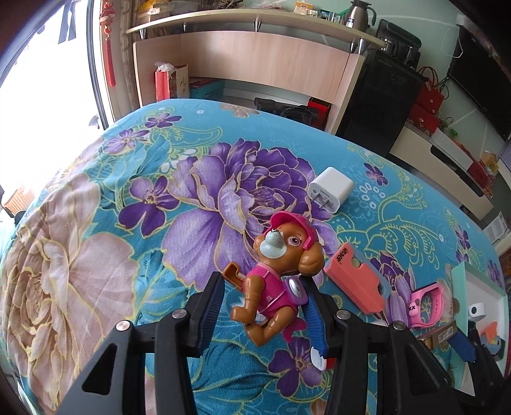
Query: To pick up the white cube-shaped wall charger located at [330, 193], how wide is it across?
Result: 4.1 centimeters.
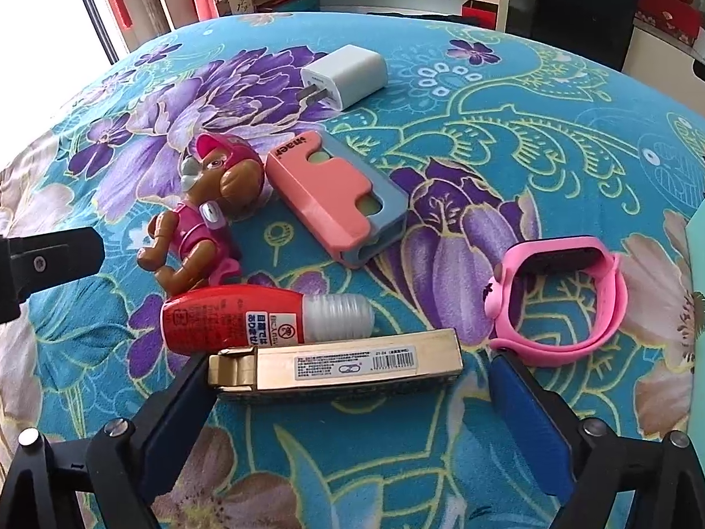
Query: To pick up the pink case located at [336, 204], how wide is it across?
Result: 3.9 centimeters.
